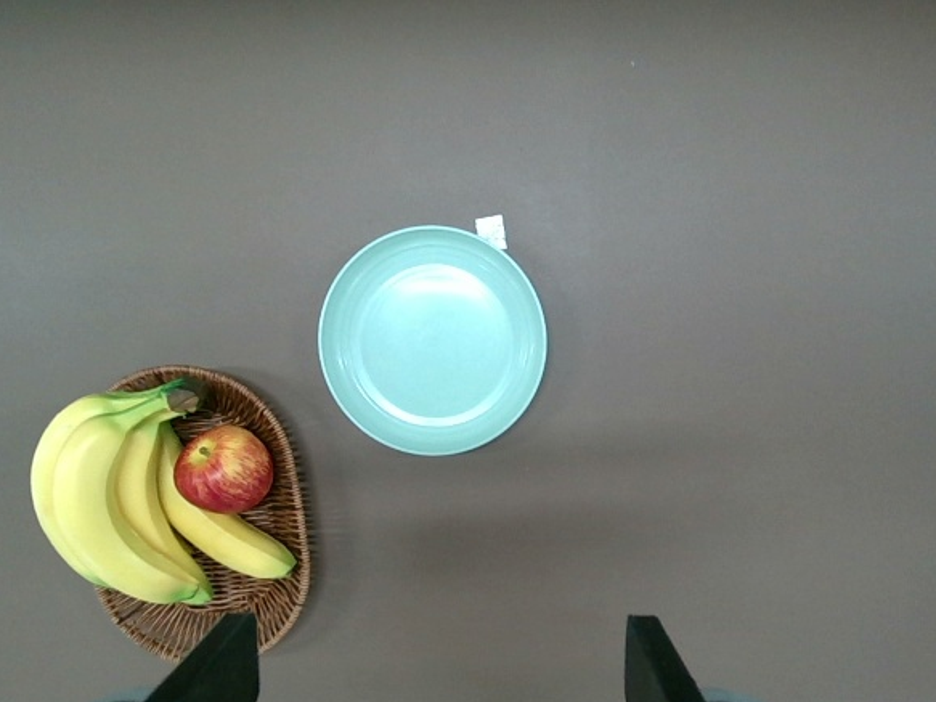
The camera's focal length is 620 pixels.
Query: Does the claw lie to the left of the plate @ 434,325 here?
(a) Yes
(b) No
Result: b
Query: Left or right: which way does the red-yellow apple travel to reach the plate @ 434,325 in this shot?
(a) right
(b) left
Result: a
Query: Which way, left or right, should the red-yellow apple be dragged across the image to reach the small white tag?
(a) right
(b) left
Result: a
